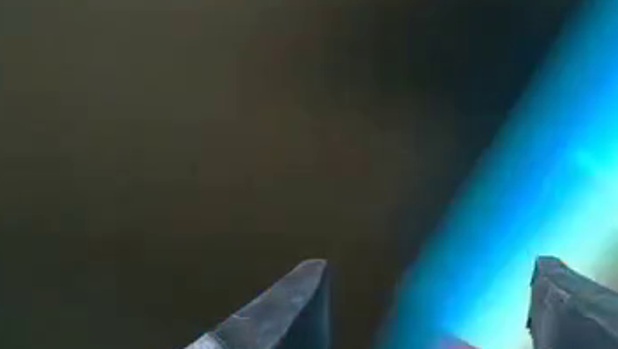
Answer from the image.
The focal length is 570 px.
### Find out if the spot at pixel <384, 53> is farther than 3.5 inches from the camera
yes

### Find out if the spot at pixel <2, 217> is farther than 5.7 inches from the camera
yes

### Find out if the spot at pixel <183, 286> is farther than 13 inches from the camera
no

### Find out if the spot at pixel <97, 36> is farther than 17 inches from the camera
no

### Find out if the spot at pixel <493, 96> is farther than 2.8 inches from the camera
yes

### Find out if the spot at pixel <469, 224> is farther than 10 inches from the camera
no

